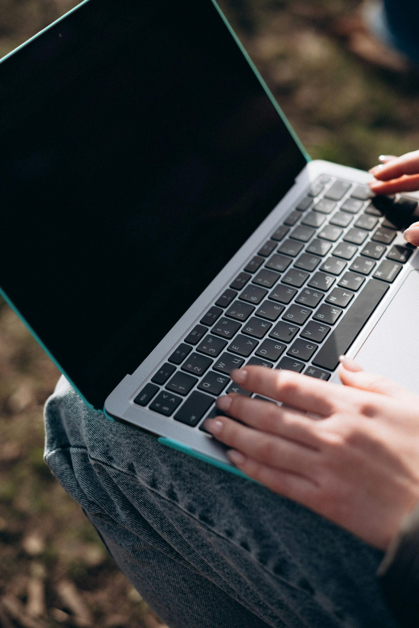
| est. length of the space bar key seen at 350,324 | 8 centimetres |
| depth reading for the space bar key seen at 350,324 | 57 centimetres |
